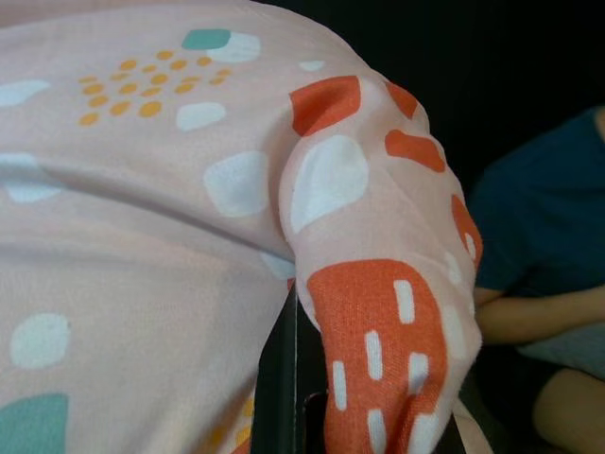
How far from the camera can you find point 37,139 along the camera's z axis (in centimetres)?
11.5

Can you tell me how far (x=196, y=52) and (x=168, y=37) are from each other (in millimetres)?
17

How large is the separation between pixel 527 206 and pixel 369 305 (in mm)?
534

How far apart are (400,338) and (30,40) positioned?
176mm

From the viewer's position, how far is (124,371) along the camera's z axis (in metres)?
0.090

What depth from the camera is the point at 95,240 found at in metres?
0.105

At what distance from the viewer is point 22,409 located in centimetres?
8.4

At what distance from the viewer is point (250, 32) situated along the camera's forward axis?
0.156 metres

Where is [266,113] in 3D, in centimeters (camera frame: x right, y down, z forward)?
(-1.1, -3.3, 11.5)

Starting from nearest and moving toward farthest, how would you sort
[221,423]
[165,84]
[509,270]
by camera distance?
[221,423]
[165,84]
[509,270]

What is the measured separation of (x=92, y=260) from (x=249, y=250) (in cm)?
4.2

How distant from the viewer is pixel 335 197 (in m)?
0.085

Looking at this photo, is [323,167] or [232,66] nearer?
[323,167]

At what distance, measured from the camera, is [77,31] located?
0.154m

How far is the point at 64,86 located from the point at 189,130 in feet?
0.181

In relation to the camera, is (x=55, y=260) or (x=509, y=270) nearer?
(x=55, y=260)

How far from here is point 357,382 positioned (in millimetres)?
61

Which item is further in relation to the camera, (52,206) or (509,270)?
(509,270)

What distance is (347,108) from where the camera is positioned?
108 millimetres

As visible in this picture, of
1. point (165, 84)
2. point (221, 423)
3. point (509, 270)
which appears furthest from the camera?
point (509, 270)

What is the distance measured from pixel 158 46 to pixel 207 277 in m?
0.100

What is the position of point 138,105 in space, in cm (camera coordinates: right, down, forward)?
(-5.4, -3.9, 12.6)

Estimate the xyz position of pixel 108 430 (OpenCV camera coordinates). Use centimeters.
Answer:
(-4.3, 4.5, 8.4)
